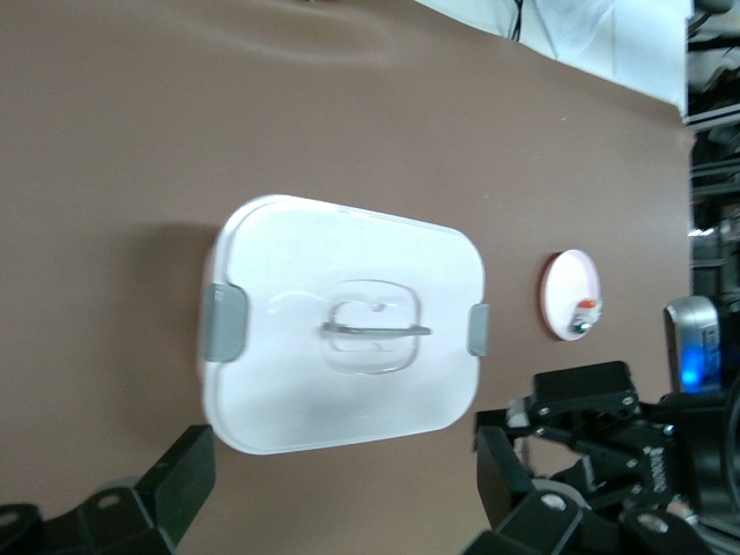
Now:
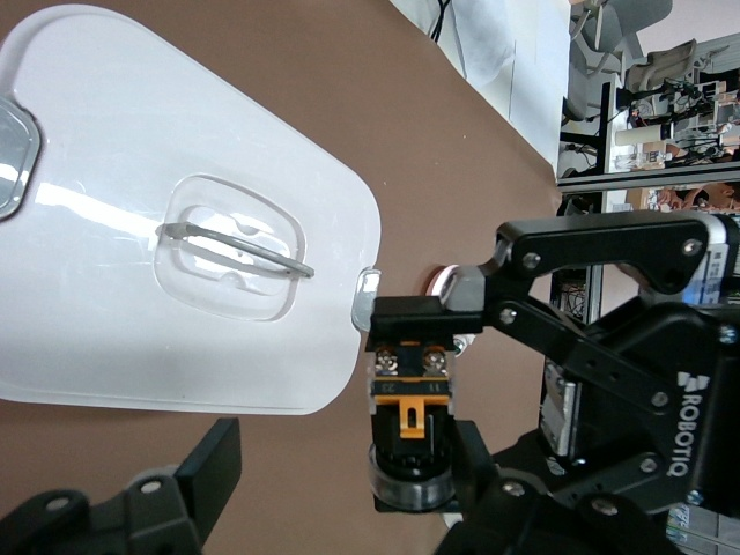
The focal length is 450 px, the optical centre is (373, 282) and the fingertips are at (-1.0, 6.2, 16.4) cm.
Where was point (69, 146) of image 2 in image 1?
[262, 297]
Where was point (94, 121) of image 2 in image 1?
[271, 276]
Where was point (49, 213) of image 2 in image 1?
[259, 343]
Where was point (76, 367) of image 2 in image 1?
[290, 430]
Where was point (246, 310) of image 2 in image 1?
[386, 364]
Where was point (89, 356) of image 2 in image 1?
[296, 423]
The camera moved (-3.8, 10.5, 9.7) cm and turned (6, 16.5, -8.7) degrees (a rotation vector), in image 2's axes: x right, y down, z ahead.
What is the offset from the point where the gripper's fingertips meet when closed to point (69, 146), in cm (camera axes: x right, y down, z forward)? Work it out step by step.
In image 1: (262, 297)
Lens distortion: small
Without the rotation = (262, 297) rotated by (-6, -16.5, 8.7) degrees = (103, 319)
Parallax in y = 319 - 146 = 173 px
Pixels from centre = 319 - 282 = 37 px
Depth = (focal length · move down - pixels from centre · move ahead) / parallax = (450 · 10.5 - 37 · 9.7) / 173 = (4725 - 358.9) / 173 = 4366.1 / 173 = 25.2 cm
Right of the camera ≈ -17.2 cm
Down from the camera ≈ -7.7 cm
From the fingertips = (right, down, depth) - fingertips = (-17.2, -7.7, 25.2) - (-1.0, 6.2, 16.4) = (-16.2, -13.9, 8.8) cm
Is that point where the fingertips would close? no
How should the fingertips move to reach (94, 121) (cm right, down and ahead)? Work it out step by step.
In image 1: (271, 276)
Lens distortion: small
Without the rotation = (271, 276) rotated by (-6, -16.5, 8.7) degrees = (119, 298)
Parallax in y = 298 - 121 = 177 px
Pixels from centre = 298 - 282 = 16 px
Depth = (focal length · move down - pixels from centre · move ahead) / parallax = (450 · 10.5 - 16 · 9.7) / 177 = (4725 - 155.2) / 177 = 4569.8 / 177 = 25.8 cm
Right of the camera ≈ -16.2 cm
Down from the camera ≈ -9.3 cm
From the fingertips = (right, down, depth) - fingertips = (-16.2, -9.3, 25.8) - (-1.0, 6.2, 16.4) = (-15.2, -15.5, 9.4) cm
Is that point where the fingertips would close? no
